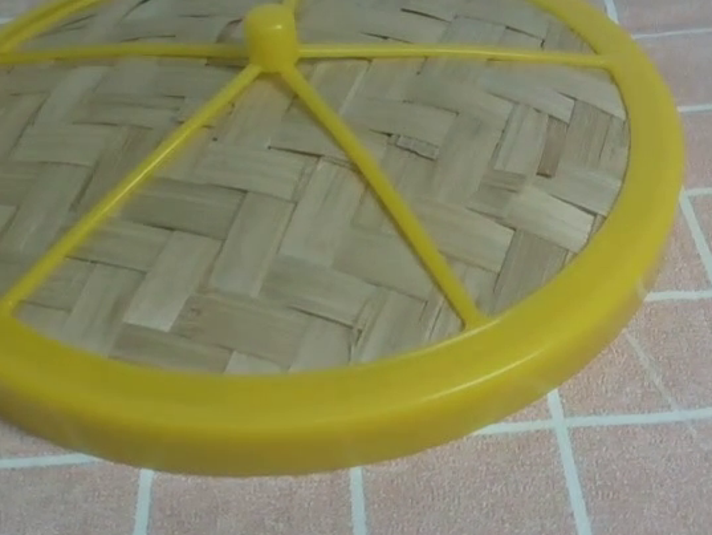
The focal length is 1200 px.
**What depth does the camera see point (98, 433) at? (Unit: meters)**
0.281

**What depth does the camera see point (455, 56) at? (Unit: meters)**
0.355

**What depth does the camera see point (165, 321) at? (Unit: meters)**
0.290

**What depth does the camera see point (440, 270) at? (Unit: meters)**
0.297

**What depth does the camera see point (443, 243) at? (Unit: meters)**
0.302

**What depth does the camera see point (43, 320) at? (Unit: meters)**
0.293

